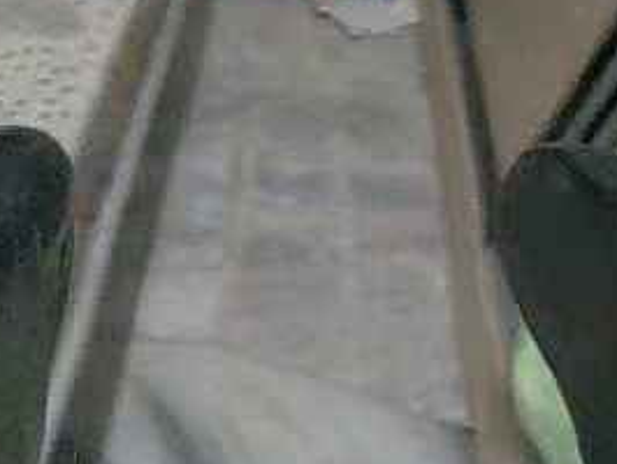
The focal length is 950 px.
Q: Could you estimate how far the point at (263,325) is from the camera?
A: 110.0 cm
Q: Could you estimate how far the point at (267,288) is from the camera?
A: 113.4 cm
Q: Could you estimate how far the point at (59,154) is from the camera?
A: 9.9 cm
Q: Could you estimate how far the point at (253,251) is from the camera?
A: 116.6 cm
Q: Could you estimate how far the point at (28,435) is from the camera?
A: 8.6 cm
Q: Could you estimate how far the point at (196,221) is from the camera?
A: 116.8 cm
